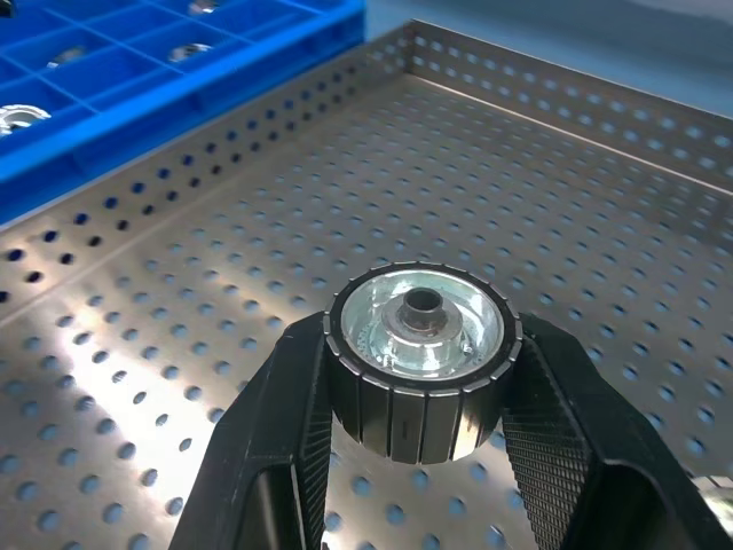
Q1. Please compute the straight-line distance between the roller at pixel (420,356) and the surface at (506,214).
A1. 20.9 centimeters

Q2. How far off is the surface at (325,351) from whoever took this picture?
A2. 8.1 centimeters

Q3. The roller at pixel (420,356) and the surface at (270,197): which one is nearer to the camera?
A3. The roller at pixel (420,356)

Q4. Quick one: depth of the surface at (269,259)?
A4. 23.9 centimeters

